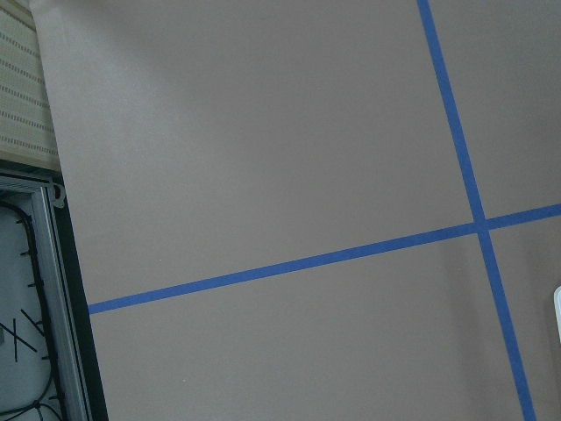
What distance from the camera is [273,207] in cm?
39.7

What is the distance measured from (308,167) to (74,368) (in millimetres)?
1183

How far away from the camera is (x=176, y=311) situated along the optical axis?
408 mm

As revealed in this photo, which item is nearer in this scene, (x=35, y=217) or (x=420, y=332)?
(x=420, y=332)

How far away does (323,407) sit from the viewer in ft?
1.251

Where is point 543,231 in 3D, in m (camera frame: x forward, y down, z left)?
(0.357, 0.016, -0.231)

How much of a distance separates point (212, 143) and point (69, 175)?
6.31 inches

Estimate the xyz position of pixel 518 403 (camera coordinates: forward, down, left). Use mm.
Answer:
(354, 167, -207)

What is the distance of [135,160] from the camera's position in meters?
0.422

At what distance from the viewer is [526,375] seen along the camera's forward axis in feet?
1.161

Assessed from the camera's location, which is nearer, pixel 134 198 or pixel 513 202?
pixel 513 202

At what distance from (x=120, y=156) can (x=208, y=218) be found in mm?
116

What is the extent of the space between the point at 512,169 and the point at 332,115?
169 mm

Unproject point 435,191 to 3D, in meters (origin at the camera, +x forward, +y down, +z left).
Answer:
(0.373, -0.019, -0.141)

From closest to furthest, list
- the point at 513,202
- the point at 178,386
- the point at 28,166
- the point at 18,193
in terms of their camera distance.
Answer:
the point at 513,202 → the point at 178,386 → the point at 28,166 → the point at 18,193

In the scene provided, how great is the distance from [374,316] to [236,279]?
0.136 metres

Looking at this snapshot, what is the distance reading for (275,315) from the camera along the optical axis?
392 millimetres

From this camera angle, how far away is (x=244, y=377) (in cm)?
39.5

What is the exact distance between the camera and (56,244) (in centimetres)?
128.5

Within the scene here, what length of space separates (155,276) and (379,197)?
23.4 centimetres

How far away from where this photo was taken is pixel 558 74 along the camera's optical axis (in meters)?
0.360

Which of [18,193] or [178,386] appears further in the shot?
[18,193]

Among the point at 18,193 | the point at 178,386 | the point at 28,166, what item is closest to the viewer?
the point at 178,386
